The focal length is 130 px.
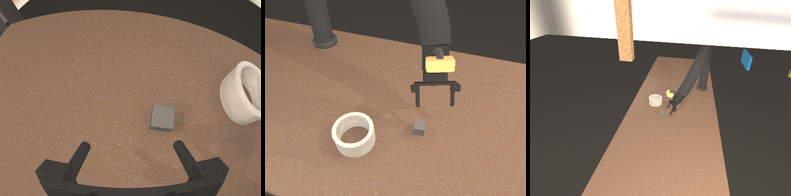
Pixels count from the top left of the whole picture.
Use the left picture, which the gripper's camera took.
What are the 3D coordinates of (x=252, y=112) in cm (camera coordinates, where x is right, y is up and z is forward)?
(16.2, -2.0, 11.5)

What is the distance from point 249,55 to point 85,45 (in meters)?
0.383

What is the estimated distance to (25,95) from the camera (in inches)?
7.77

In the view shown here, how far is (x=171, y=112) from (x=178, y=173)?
0.273 feet

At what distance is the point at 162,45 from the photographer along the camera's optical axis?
0.216 m

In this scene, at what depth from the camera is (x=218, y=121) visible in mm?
160

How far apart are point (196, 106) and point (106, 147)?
14.0cm

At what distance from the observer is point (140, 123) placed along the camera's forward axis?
0.168 meters

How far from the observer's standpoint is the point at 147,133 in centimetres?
16.3

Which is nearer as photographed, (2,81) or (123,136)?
(123,136)

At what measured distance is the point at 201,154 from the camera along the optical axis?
0.146 m

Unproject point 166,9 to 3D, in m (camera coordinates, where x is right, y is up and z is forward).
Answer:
(0.469, 1.141, 1.343)

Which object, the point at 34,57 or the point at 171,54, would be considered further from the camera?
the point at 34,57

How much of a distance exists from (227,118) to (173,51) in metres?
0.148

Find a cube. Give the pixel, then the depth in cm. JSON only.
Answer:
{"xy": [162, 118], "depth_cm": 14.2}

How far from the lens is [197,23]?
1235mm

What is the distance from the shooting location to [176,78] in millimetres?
190

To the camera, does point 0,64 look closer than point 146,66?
No
